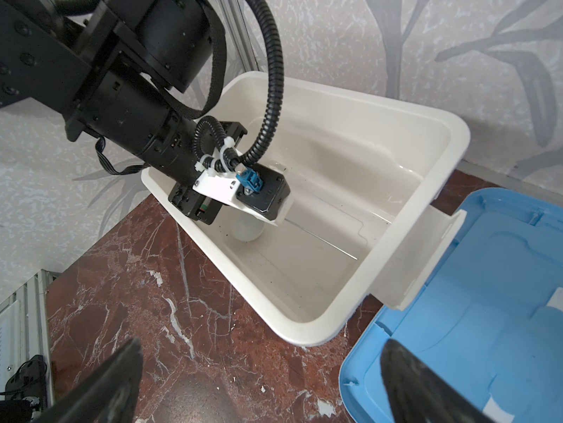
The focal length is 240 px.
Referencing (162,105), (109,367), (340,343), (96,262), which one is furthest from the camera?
(96,262)

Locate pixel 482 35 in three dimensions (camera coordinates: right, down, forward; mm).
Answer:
(237, -197, 311)

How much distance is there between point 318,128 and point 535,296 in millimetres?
306

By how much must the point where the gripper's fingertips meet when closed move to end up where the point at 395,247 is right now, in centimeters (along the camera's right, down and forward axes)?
(9.3, -2.6, 9.1)

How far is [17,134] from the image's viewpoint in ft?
1.332

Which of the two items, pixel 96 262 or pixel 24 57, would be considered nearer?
pixel 24 57

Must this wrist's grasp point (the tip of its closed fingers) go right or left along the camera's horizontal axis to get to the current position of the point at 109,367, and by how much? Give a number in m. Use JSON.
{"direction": "left", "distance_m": 0.045}

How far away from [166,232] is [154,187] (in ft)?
0.731

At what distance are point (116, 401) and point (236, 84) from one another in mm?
405

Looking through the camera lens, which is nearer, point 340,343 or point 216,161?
point 216,161

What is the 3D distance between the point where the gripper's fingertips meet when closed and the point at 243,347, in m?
0.280

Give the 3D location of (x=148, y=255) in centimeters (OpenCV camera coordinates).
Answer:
(-27.9, 8.6, 47.1)

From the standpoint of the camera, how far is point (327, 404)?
28.4 cm

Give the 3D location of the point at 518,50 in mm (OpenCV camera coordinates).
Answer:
(266, -171, 300)

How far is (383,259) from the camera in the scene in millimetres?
182

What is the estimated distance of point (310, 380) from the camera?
0.300m

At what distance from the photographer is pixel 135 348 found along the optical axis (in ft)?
0.277

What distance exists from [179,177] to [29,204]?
509 millimetres

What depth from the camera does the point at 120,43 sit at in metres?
0.156

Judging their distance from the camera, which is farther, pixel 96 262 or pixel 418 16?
pixel 96 262

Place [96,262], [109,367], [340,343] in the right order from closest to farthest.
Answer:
1. [109,367]
2. [340,343]
3. [96,262]

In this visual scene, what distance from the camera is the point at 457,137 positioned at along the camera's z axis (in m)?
0.220

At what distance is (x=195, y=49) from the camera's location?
6.99 inches

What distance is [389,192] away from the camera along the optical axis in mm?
332

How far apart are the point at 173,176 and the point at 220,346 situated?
0.251 m

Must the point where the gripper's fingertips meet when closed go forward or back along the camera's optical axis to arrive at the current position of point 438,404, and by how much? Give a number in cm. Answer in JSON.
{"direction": "back", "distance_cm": 2.5}

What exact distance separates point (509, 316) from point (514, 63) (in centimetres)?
27.2
